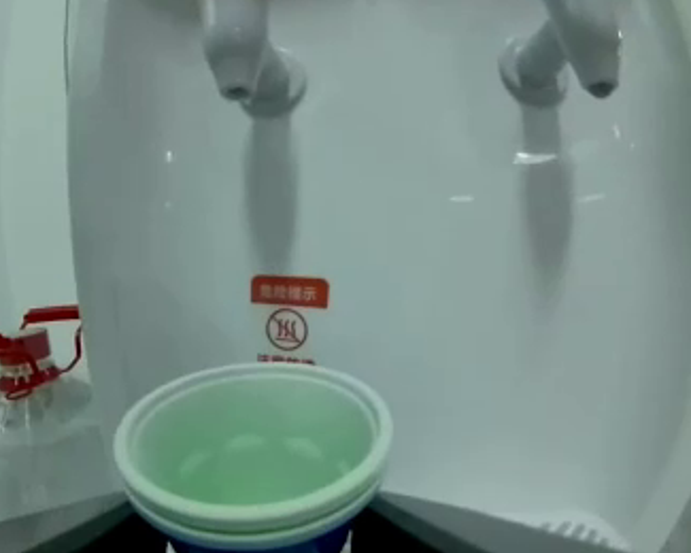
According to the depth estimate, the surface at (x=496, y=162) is 0.129 m from the camera.
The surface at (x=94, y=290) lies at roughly 0.132 m from the camera.
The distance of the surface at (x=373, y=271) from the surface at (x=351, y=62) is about 0.089 m.
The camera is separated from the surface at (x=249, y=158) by 0.136 m.
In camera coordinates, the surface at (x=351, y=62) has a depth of 0.131 m.
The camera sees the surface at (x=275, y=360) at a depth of 0.139 m.
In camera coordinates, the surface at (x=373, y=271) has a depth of 0.135 m.
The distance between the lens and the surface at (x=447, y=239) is 0.132 m.
